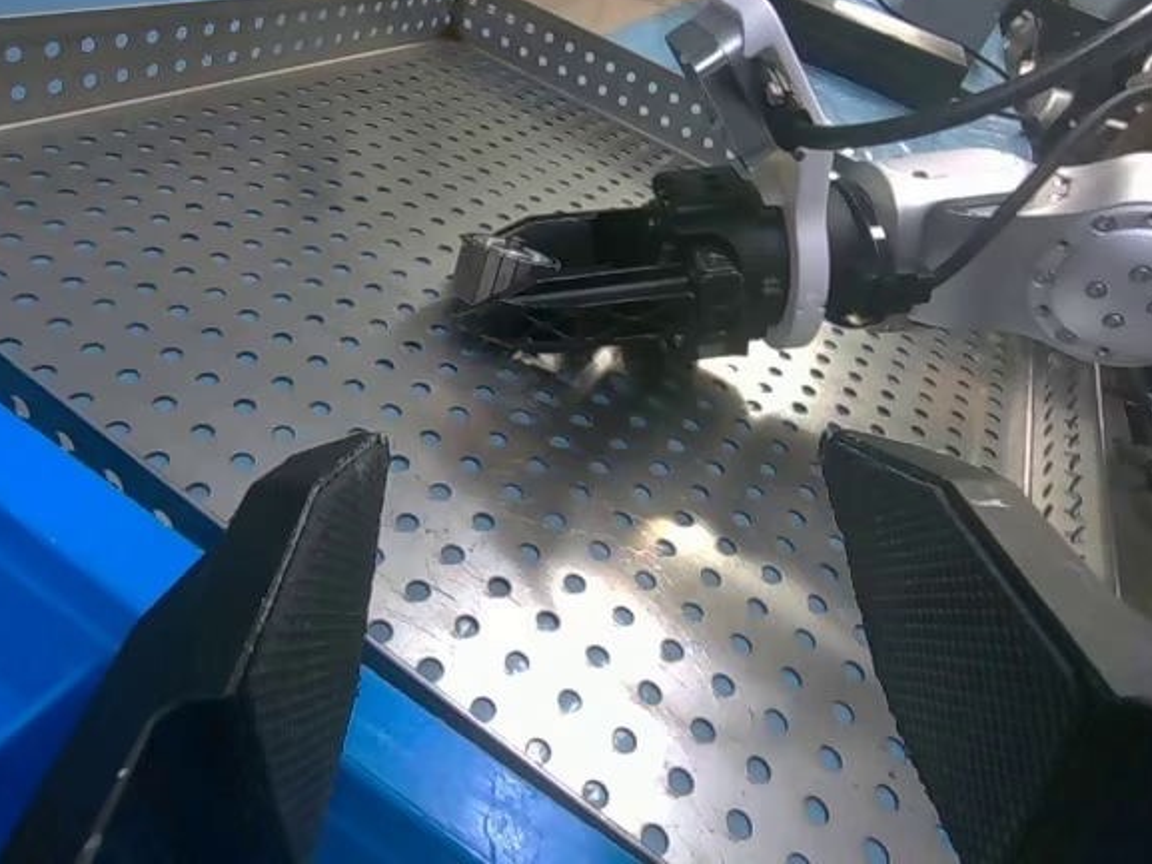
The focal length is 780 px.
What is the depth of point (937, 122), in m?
0.212
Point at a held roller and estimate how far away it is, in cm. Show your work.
Position in the image: (500, 268)
Opposite edges: (454, 270), (560, 270)
Size in pixels = 560 - 454 = 106 px
Real size ≈ 3.8 cm
Depth = focal length · real size / size in pixels = 780 · 3.8 / 106 = 28.0 cm
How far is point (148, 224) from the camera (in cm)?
26.9
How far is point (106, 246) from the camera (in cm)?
25.4
